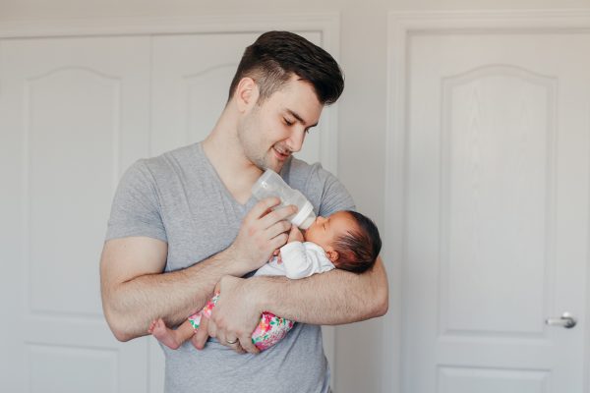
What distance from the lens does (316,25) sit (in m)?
2.43

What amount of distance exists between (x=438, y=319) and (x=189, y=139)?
1356mm

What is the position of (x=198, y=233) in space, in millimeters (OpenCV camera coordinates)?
(-220, 84, 1296)

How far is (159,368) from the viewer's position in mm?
2609

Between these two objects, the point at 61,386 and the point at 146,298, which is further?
the point at 61,386

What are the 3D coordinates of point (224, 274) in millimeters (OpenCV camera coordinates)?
(-150, 167, 1220)

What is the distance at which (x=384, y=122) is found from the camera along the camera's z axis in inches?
96.0

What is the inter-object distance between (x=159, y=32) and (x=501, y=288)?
1.87m

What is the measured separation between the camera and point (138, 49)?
2588 millimetres

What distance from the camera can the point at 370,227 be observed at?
1.38m

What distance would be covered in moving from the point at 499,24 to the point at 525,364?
1446 millimetres

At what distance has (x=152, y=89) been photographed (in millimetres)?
2586

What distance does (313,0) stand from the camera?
96.1 inches

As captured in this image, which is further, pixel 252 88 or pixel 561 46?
pixel 561 46

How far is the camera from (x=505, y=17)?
7.75 ft

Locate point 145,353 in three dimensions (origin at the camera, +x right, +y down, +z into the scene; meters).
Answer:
(-0.69, 0.72, 2.63)

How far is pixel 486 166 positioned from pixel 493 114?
0.22m

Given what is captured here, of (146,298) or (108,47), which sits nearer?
(146,298)

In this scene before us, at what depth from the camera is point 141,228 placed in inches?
49.1

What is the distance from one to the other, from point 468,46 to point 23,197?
7.07 feet

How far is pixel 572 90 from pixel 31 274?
8.47ft
